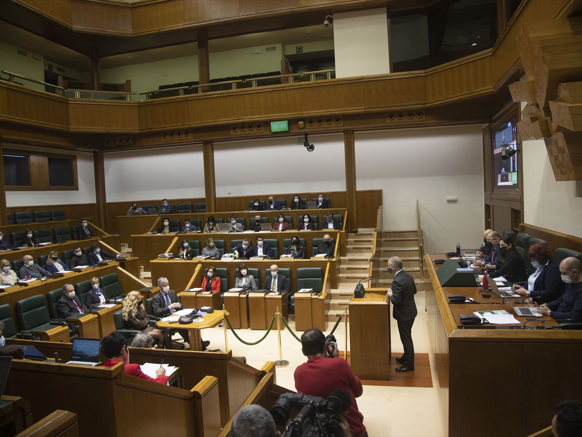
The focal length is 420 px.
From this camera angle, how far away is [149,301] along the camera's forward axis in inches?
272

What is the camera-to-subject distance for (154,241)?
1092cm

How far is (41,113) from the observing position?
11279mm

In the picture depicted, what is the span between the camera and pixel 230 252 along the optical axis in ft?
32.4

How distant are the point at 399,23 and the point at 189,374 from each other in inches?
518

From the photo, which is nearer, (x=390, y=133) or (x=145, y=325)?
(x=145, y=325)

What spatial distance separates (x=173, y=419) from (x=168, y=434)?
0.10 metres

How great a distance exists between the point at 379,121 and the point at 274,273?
5371 millimetres

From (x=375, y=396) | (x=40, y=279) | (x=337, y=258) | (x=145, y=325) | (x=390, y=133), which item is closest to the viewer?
(x=375, y=396)

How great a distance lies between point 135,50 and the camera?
1384 centimetres

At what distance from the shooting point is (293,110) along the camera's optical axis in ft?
37.7

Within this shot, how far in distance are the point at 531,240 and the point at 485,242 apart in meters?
1.20

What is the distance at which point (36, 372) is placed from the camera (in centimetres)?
290

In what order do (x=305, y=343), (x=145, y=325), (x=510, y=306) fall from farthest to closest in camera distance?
(x=145, y=325), (x=510, y=306), (x=305, y=343)

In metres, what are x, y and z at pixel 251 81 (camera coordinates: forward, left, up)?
(11.81, 1.09, 3.81)

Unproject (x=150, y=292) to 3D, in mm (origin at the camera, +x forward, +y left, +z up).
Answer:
(7657, 2524, -1327)

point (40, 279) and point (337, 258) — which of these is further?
point (337, 258)

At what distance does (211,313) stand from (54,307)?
9.08 feet

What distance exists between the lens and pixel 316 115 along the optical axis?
11.3 metres

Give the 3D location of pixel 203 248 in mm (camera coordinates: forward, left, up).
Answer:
(10108, 2069, -718)

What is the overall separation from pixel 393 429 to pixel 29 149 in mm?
13159

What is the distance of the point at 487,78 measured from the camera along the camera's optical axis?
8.44m

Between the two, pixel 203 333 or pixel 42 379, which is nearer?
pixel 42 379
